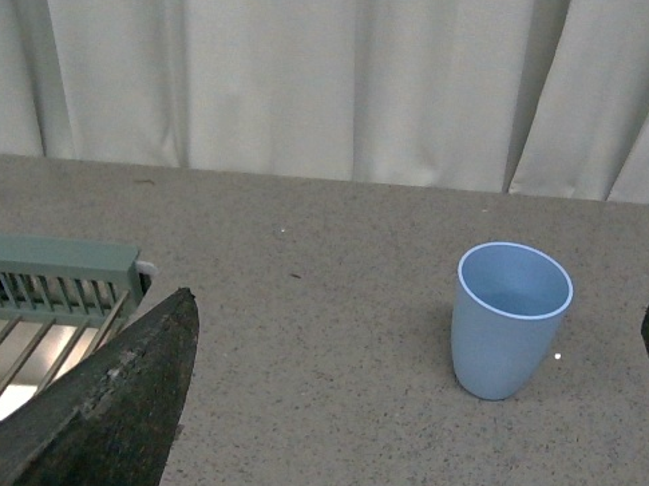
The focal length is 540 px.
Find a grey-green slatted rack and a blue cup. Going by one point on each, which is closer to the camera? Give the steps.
Grey-green slatted rack: at (34, 284), depth ~ 50.9 cm
Blue cup: at (509, 320), depth ~ 34.1 cm
Comparison: 34.1 < 50.9
Answer: blue cup
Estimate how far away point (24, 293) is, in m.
0.50
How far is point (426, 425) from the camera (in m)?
0.39
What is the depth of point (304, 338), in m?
0.45
